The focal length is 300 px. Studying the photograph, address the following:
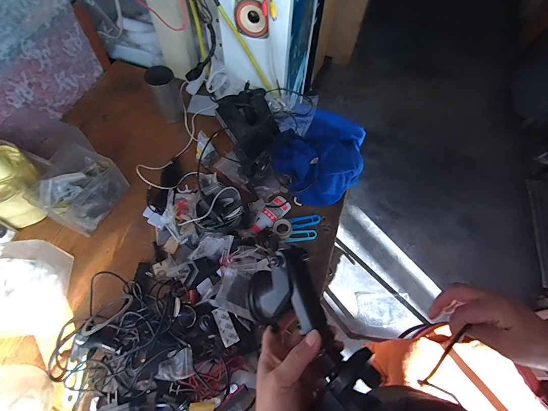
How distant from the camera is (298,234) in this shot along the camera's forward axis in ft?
1.990

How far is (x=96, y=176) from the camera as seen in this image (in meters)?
0.573

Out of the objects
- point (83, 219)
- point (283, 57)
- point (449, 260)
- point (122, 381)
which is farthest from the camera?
point (449, 260)

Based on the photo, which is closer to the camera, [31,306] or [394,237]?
[31,306]

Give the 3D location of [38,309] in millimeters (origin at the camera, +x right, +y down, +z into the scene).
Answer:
(-398, 175, 509)

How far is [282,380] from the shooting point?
28.0cm

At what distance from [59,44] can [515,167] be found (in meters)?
1.837

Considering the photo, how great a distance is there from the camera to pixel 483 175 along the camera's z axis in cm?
158.8

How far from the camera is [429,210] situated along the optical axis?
145.6 cm

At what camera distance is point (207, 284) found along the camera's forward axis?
52.5cm

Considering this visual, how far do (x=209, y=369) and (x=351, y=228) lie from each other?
3.431 ft

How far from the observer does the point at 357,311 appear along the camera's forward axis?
1.238 metres

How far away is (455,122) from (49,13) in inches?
72.15

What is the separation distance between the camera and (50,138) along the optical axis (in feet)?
2.273

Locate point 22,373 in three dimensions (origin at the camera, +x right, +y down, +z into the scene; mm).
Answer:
(-389, 260, 465)

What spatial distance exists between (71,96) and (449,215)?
1.552 metres

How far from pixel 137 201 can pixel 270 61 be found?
1.390ft

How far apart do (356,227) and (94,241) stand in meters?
1.098

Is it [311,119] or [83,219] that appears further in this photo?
[311,119]

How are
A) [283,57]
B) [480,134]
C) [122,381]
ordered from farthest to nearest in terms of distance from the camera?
[480,134] → [283,57] → [122,381]

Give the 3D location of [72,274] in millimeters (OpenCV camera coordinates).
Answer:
(-377, 129, 562)

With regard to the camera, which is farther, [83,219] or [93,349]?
[83,219]

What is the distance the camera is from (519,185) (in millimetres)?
1445
